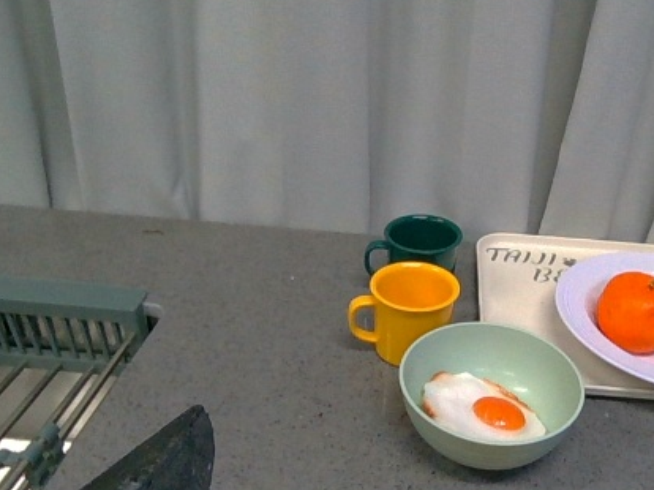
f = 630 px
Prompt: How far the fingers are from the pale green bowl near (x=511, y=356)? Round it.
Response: The pale green bowl sits 0.42 m from the gripper's fingertips.

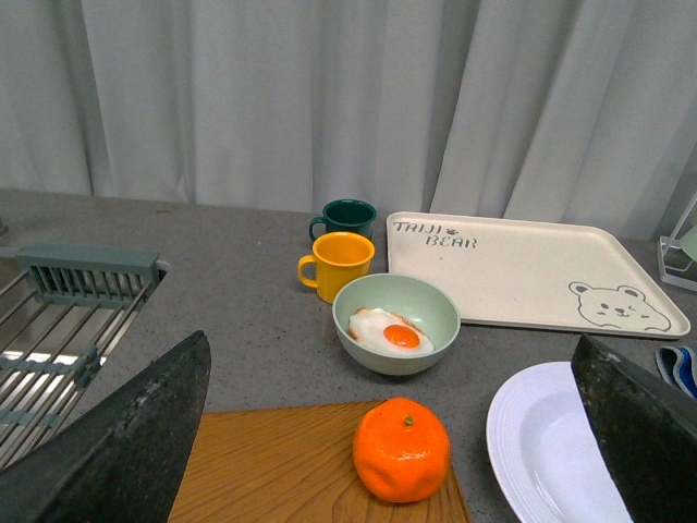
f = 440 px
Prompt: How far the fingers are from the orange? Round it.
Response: The orange sits 0.24 m from the gripper's fingertips.

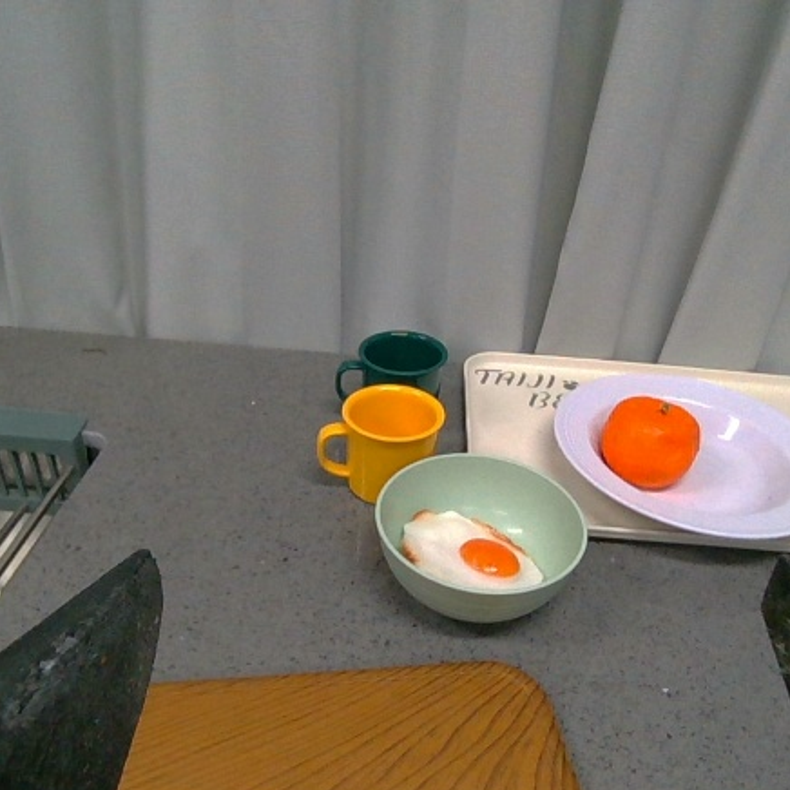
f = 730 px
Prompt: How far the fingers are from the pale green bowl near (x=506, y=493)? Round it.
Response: The pale green bowl sits 0.42 m from the gripper's fingertips.

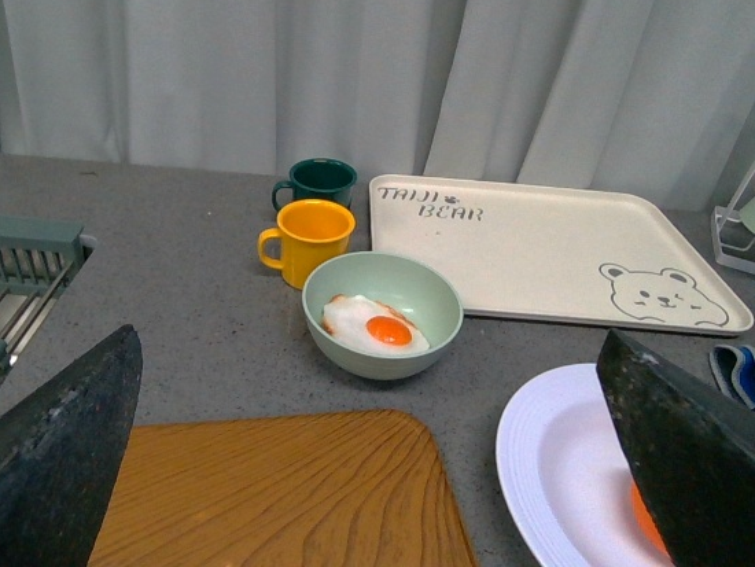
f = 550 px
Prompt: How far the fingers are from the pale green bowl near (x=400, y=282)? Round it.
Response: The pale green bowl sits 0.42 m from the gripper's fingertips.

